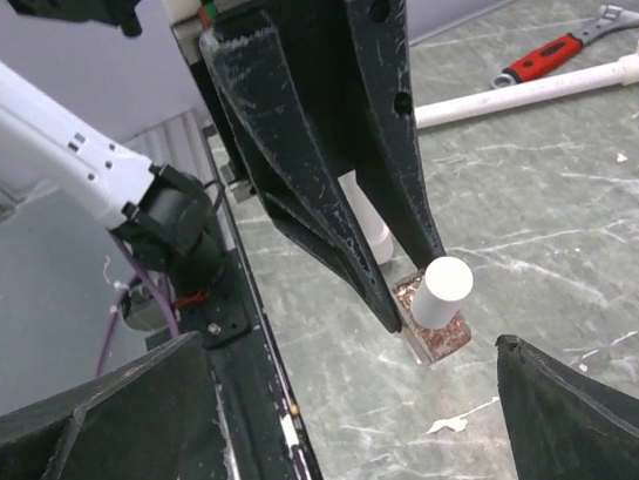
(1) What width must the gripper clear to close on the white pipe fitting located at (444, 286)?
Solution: 1.4 cm
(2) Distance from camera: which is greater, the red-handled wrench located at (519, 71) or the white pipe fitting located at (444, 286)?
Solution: the red-handled wrench
